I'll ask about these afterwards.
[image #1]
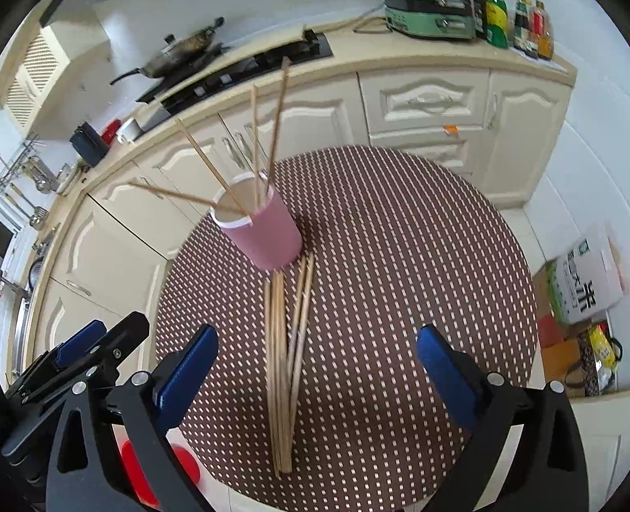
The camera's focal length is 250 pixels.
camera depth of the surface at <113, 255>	0.915 m
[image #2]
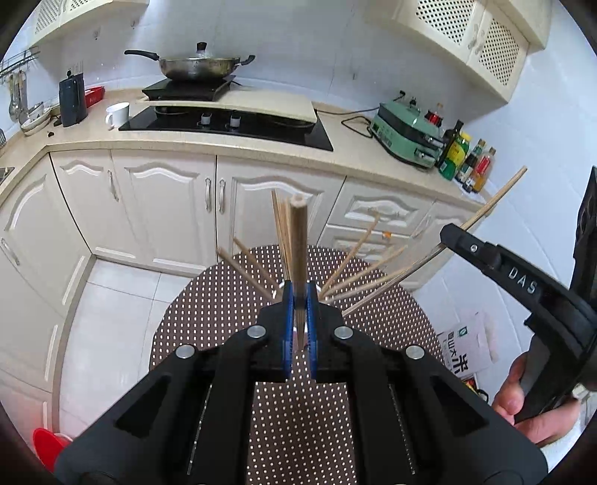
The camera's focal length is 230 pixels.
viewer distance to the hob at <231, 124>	0.643 m
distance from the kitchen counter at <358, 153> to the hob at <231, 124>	0.433 m
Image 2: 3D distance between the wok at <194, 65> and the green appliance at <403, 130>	0.780 m
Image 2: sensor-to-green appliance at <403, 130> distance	0.751 m
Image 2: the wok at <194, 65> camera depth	0.546 m
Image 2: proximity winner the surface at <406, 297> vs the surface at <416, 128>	The surface at <406, 297>
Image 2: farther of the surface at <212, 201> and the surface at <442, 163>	The surface at <442, 163>
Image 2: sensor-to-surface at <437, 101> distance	0.967 m
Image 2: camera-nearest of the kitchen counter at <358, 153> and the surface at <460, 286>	The kitchen counter at <358, 153>
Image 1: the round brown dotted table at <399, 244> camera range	0.307 m
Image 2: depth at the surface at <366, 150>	0.789 m
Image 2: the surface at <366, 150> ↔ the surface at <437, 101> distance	0.704 m
